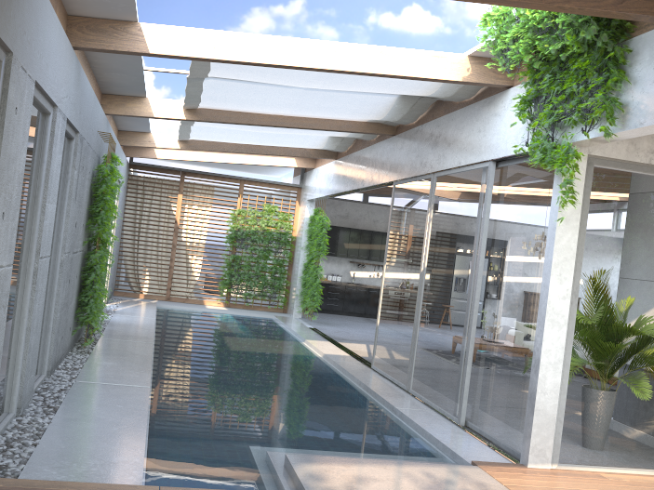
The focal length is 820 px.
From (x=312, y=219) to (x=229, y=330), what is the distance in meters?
4.57

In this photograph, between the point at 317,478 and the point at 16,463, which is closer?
the point at 16,463

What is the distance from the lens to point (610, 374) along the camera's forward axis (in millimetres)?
6988

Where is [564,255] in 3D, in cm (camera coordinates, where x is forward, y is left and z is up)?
(682, -198, -9)

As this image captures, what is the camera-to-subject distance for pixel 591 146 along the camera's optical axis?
685 centimetres

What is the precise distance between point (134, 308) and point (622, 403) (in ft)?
37.9

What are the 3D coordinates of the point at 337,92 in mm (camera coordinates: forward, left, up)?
(10240, -129, 1890)

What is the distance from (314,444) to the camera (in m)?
7.11

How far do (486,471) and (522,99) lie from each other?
326cm

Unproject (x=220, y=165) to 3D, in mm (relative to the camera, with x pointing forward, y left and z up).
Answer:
(19655, 2533, 1874)

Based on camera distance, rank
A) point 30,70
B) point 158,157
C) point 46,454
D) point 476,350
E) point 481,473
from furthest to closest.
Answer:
1. point 158,157
2. point 476,350
3. point 481,473
4. point 46,454
5. point 30,70

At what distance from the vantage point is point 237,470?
6.03 meters

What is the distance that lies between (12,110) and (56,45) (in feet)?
4.98

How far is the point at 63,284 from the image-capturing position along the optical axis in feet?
28.2

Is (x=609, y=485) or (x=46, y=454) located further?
(x=609, y=485)

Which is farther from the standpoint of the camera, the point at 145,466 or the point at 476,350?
the point at 476,350

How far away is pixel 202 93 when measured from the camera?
1034 centimetres

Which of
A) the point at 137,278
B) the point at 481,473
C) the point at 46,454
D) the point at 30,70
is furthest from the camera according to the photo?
the point at 137,278

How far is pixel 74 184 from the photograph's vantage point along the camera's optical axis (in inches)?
335

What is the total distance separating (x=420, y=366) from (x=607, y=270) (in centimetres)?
334

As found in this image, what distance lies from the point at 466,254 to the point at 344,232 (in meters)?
12.9

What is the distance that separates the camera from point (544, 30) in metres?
6.40

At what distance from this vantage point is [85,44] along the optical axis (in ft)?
24.0
